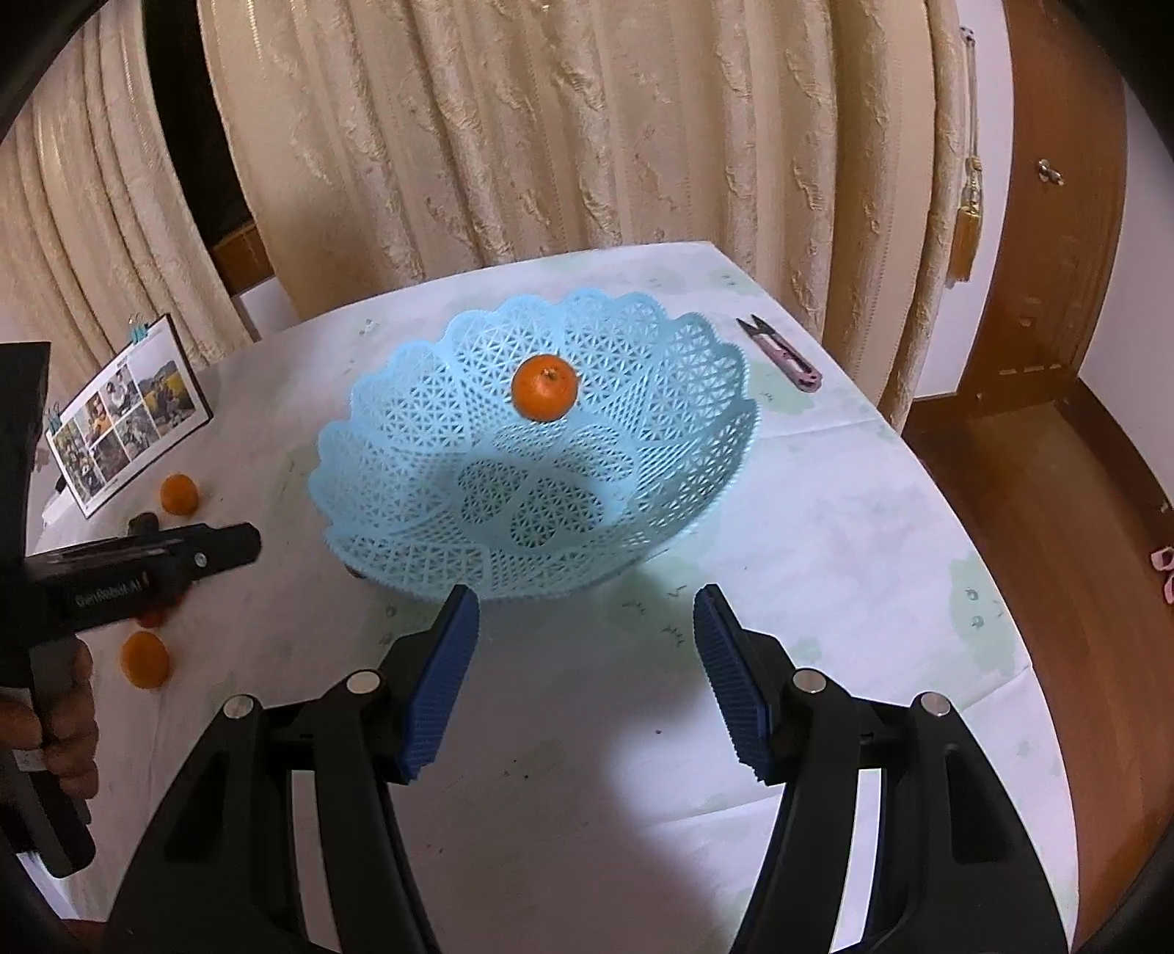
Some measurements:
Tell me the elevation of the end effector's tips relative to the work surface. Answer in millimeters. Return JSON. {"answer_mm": 53}
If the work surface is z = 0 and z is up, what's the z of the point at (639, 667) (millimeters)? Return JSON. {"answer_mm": 0}
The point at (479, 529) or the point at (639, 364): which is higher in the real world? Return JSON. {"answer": "point at (639, 364)"}
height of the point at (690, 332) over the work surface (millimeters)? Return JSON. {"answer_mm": 47}
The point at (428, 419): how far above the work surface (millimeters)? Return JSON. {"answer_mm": 19}
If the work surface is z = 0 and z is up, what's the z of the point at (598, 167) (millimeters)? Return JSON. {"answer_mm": 80}
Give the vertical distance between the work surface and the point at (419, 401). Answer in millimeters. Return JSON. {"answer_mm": 28}
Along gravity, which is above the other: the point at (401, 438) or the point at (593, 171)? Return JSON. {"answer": "point at (593, 171)"}
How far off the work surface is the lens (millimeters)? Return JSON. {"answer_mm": 173}
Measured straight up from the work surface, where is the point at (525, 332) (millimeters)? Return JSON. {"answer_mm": 35}
